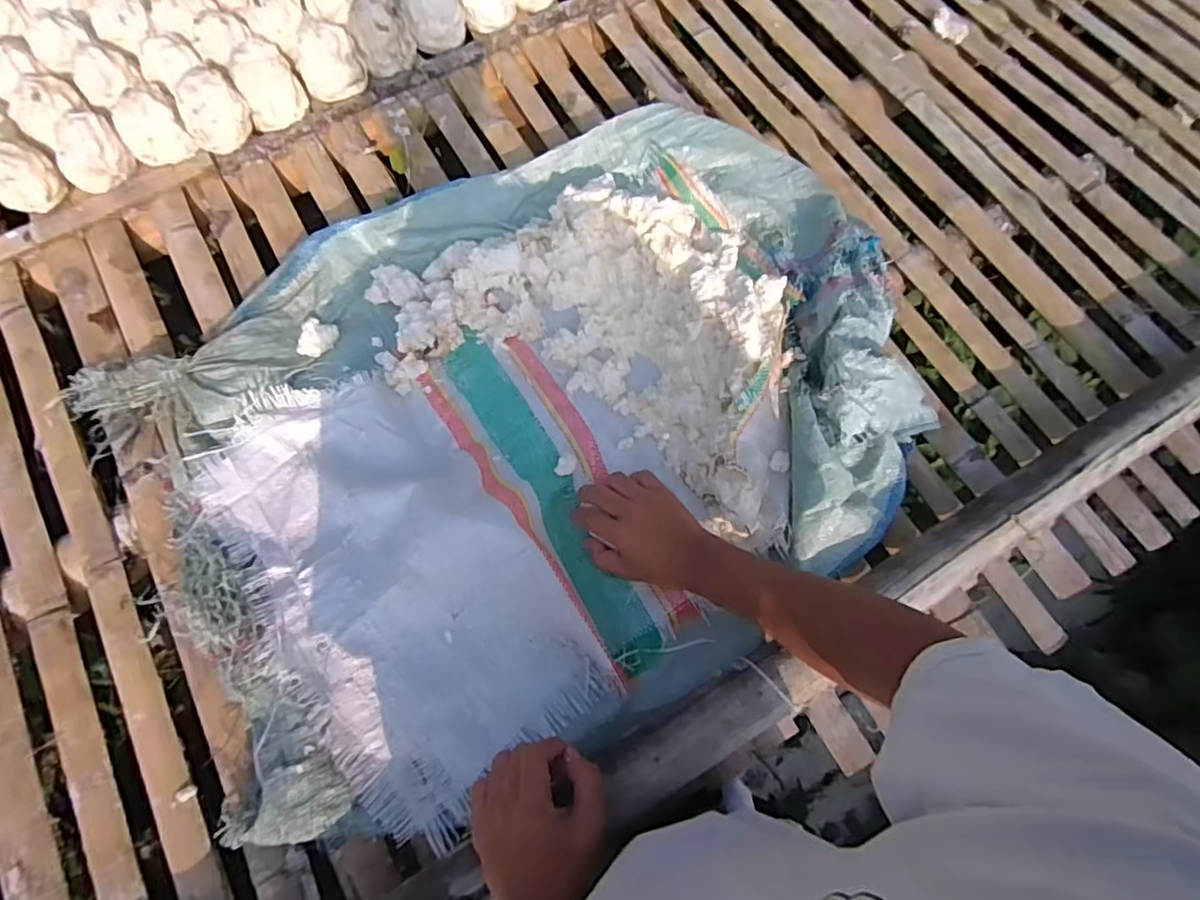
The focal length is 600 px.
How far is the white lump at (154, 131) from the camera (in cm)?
79.8
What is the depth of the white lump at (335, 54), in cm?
86.2
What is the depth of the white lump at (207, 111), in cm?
81.3
